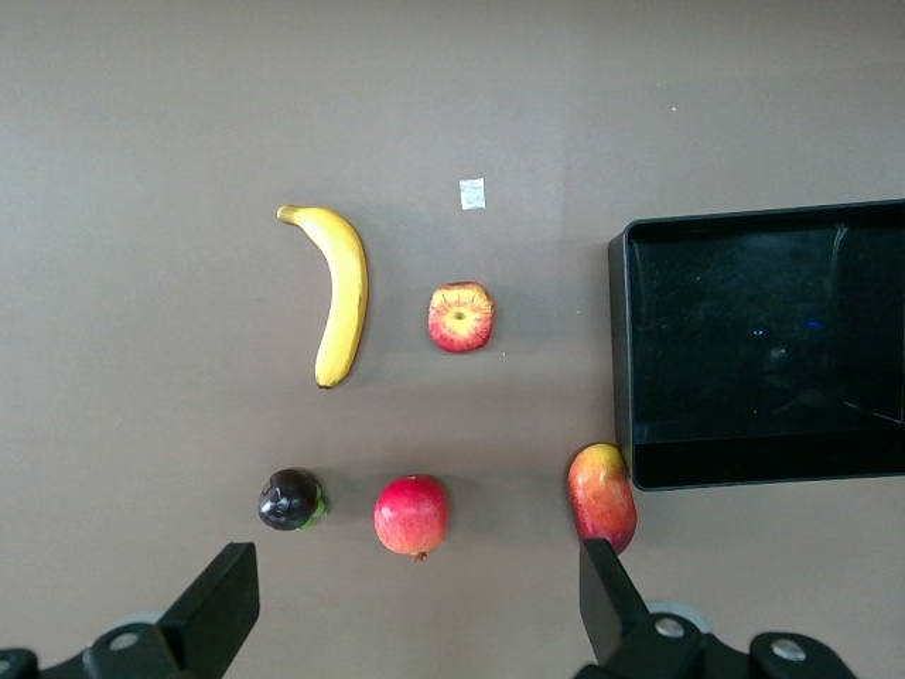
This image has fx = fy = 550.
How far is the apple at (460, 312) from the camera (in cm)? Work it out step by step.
Physical size ≈ 6.6 cm
Edge pixels: (460, 282), (460, 351)
Size in pixels = 351 - 282 = 69 px
Depth = focal length * physical size / size in pixels = 550 * 6.6 / 69 = 52.6 cm
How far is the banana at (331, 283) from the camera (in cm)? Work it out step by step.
Physical size ≈ 16.5 cm
Edge pixels: (314, 207), (351, 367)
Size in pixels = sqrt((351 - 314)^2 + (367 - 207)^2) = 164 px
Depth = focal length * physical size / size in pixels = 550 * 16.5 / 164 = 55.3 cm
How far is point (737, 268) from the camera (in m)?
0.56
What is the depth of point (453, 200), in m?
0.56
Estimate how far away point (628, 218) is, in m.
0.56
